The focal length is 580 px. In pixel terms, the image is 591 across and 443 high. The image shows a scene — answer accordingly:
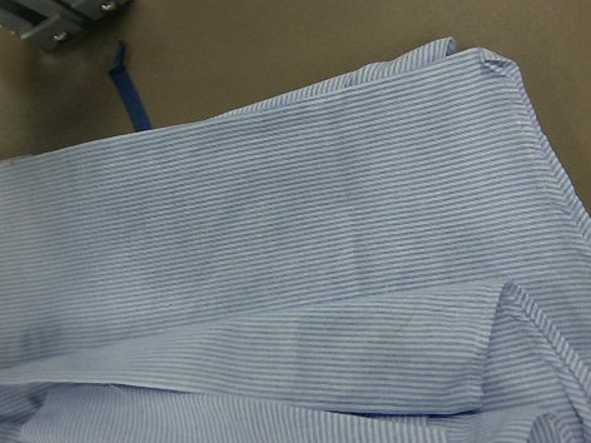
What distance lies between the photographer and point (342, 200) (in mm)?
284

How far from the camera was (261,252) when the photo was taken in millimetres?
295

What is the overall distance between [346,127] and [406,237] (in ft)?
0.198

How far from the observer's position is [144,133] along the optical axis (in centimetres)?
30.8

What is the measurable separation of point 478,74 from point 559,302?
0.109 meters

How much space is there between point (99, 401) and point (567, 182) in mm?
252

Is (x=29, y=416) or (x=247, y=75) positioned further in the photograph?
(x=29, y=416)

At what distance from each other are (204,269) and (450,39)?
0.168m

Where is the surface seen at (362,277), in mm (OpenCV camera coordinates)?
(32, 27, 279)

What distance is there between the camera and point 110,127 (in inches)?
12.84

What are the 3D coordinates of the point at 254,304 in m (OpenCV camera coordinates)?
(-0.020, 0.042, 0.296)

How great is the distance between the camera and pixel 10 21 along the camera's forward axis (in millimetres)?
302

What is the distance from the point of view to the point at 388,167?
0.277 m

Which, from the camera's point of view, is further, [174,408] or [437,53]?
[174,408]

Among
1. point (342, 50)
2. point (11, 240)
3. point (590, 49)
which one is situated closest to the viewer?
point (590, 49)

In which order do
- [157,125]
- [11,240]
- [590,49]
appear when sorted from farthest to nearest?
[11,240]
[157,125]
[590,49]

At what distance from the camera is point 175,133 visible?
303 millimetres

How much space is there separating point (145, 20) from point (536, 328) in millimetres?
255

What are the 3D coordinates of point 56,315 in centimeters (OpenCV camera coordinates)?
(-13.1, 5.2, 33.2)

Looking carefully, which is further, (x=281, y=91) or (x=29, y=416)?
(x=29, y=416)

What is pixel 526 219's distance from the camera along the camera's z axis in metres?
0.253

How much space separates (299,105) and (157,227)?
99 mm

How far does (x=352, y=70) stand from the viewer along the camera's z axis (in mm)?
288
